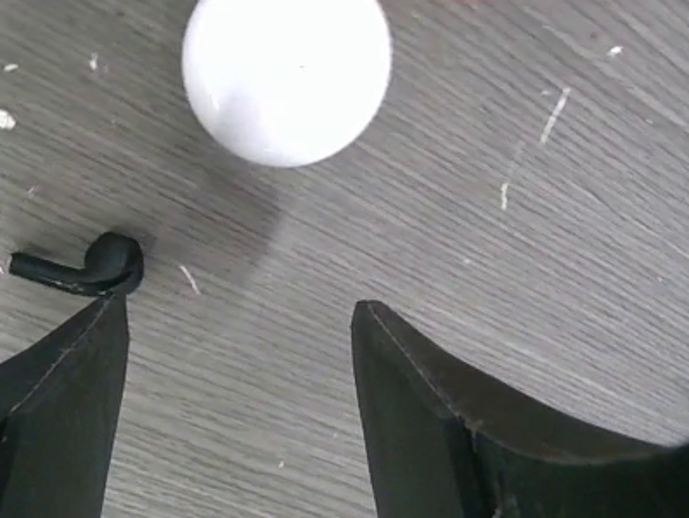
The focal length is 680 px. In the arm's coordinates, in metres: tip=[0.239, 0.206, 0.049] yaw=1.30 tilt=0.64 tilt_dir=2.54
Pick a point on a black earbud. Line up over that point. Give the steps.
Black earbud: pixel (113, 259)
Going straight down, the gripper lands at: (209, 263)
Gap right in the image ≈ -0.025 m
Gap up in the image ≈ 0.005 m
Image right, in the arm's axes = (cos(yaw), sin(yaw)) = (cos(1.30), sin(1.30)) = (0.267, 0.964)
Image up, in the arm's axes = (-sin(yaw), cos(yaw)) = (-0.964, 0.267)
Move = gap right × image right + gap up × image up = -0.025 × (0.267, 0.964) + 0.005 × (-0.964, 0.267) = (-0.011, -0.023) m
Goal = tip + move = (0.239, 0.206) + (-0.011, -0.023) = (0.228, 0.183) m
Distance to move = √((-0.011)² + (-0.023)²) = 0.025 m
Lined up before the move (within 0.02 m)? 0.025 ≥ 0.02, so no
